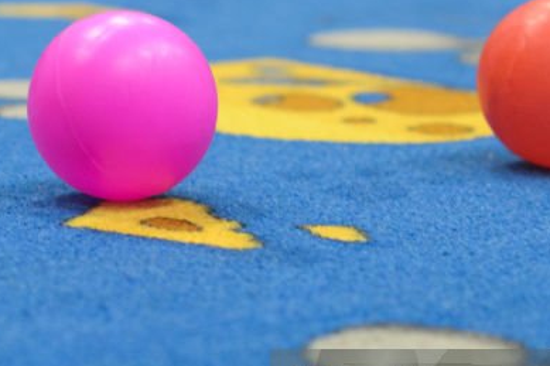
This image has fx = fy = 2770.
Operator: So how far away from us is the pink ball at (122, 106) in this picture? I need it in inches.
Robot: 39.3 inches.
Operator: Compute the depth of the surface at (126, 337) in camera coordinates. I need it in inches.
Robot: 34.3 inches.
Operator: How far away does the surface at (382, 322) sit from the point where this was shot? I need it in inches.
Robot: 34.9 inches.
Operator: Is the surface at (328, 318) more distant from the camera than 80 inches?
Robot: No.
